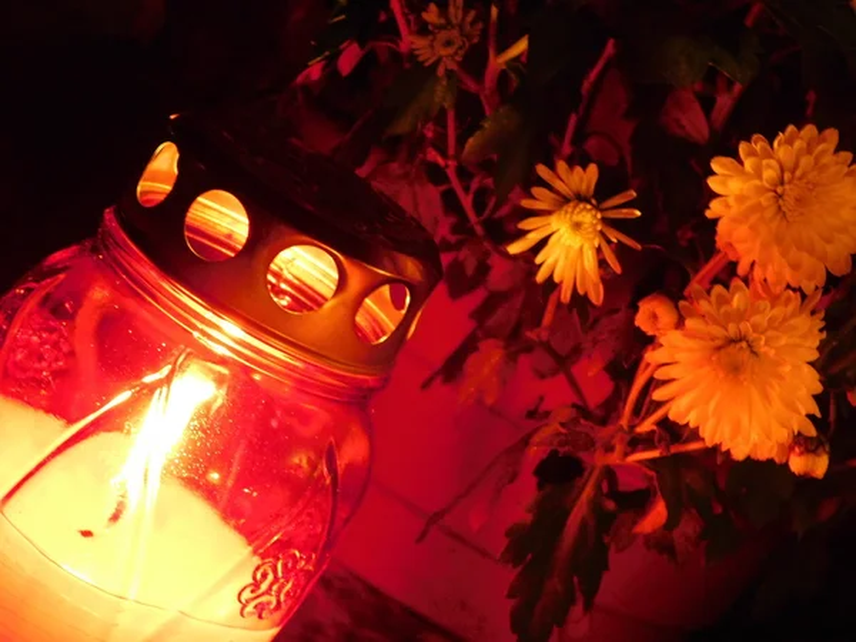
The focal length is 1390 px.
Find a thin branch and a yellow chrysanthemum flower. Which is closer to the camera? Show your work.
Thin branch: at (474, 484), depth ~ 44.4 cm
Yellow chrysanthemum flower: at (742, 370), depth ~ 35.2 cm
Comparison: 35.2 < 44.4
Closer to the camera: yellow chrysanthemum flower
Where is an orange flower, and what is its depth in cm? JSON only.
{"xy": [574, 230], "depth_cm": 36.5}
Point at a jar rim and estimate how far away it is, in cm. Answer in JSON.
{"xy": [223, 325], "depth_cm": 35.4}
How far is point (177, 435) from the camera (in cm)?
37.6
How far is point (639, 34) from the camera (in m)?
0.38
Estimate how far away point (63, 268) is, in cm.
39.7
